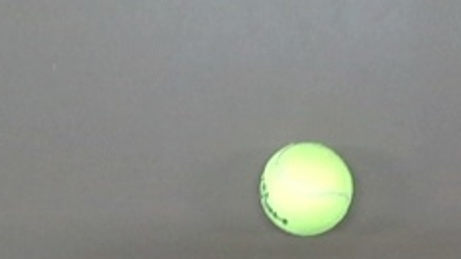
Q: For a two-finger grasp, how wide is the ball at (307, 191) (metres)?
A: ~0.065 m
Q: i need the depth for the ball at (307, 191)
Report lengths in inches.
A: ~20.4 in
